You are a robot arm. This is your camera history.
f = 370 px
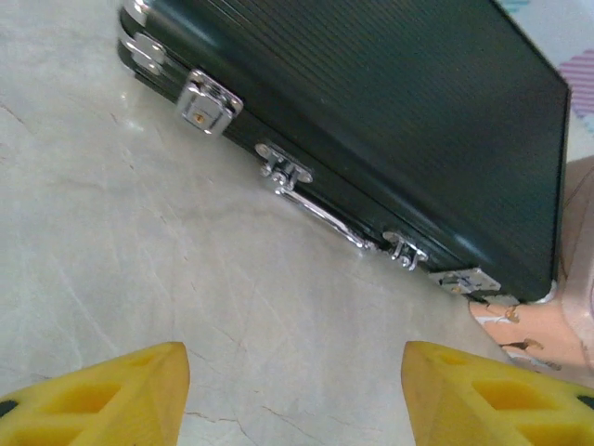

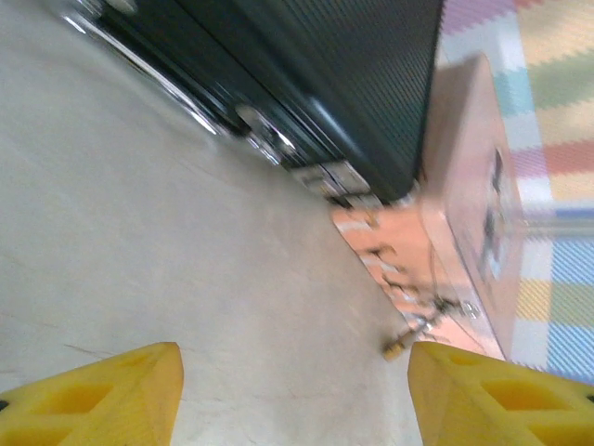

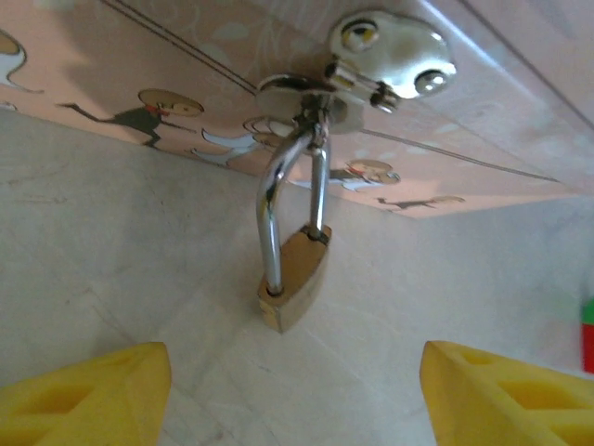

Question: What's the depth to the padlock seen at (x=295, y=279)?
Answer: 10.1cm

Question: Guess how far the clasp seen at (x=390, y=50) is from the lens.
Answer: 5.2cm

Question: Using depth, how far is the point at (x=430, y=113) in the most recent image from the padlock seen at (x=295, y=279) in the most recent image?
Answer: 5.4cm

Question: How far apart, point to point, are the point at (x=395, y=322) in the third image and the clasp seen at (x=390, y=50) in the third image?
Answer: 13.4cm

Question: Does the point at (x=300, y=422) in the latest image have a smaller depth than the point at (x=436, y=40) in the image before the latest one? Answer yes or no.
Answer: yes

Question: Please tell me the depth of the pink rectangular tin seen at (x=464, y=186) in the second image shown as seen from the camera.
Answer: 25.1cm

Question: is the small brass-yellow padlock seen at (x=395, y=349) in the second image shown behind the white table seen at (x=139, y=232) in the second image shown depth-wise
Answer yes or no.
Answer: yes

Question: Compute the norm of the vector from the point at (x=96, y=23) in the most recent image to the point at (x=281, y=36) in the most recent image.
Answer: 2.8cm

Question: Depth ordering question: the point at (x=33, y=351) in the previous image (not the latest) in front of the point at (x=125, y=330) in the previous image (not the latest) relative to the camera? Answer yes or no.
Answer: yes

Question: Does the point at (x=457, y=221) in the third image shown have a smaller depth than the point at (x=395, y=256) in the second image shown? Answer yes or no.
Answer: yes

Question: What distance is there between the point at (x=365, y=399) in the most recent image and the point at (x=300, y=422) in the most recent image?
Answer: 3.3cm

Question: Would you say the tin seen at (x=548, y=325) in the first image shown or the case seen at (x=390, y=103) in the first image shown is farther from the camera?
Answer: the tin

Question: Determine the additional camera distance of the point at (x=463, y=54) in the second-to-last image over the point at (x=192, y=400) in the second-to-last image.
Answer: 31.2cm

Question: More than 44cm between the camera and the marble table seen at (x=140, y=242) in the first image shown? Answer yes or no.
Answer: no

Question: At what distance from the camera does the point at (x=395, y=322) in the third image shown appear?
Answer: 16.2cm

